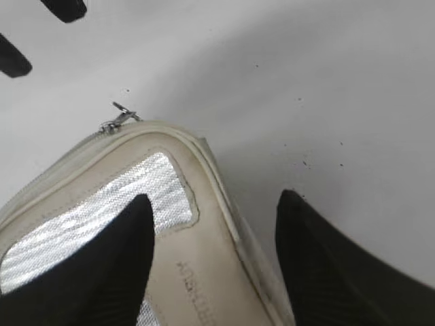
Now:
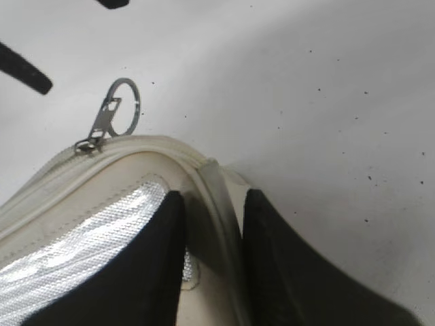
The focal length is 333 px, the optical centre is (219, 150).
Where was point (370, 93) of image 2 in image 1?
[301, 102]
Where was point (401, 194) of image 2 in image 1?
[327, 173]
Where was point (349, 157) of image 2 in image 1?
[290, 149]
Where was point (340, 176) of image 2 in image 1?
[284, 163]
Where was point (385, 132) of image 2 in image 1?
[313, 129]
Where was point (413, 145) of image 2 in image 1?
[333, 138]
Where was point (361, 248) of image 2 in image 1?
hidden
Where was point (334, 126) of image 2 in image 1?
[278, 127]
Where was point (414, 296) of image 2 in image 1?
hidden
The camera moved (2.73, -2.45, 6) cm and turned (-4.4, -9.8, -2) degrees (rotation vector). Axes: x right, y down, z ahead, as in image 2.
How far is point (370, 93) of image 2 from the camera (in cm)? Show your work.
Match in image 1: (301, 102)
Lens distortion: small
With the camera's turn undone = (301, 102) rotated by (4.4, 9.8, 2) degrees = (369, 76)
Shift in y = 76 - 93 = -17 px
Pixels from centre = 76 - 150 = -74 px
Depth = (focal length * move down - pixels from centre * move ahead) / shift = (333 * (-2.45) - (-74) * 6) / (-17) = (-815.85 - (-444)) / (-17) = -371.85 / (-17) = 21.9 cm
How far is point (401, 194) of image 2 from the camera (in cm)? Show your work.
Match in image 1: (327, 173)
Lens distortion: small
With the camera's turn undone = (327, 173) rotated by (4.4, 9.8, 2) degrees = (393, 153)
Shift in y = 153 - 194 = -41 px
Pixels from centre = 153 - 150 = 3 px
Depth = (focal length * move down - pixels from centre * move ahead) / shift = (333 * (-2.45) - 3 * 6) / (-41) = (-815.85 - 18) / (-41) = -833.85 / (-41) = 20.3 cm
